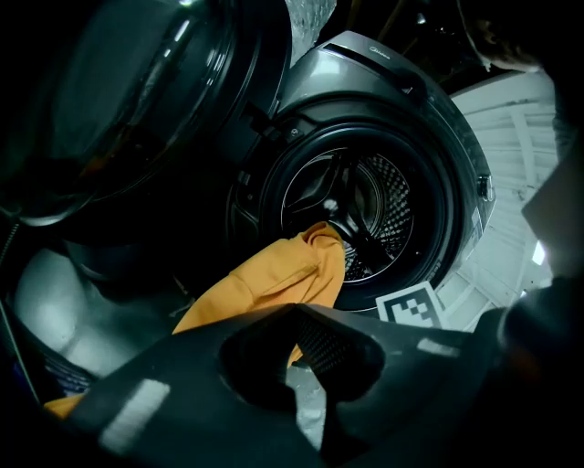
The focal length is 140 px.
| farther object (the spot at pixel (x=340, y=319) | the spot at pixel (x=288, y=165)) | spot at pixel (x=288, y=165) |
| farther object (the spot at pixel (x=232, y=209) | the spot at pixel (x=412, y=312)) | spot at pixel (x=232, y=209) |
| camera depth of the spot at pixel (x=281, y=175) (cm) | 22.3 |
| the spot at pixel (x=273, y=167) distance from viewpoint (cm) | 22.0 |
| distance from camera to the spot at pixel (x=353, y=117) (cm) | 17.0 |
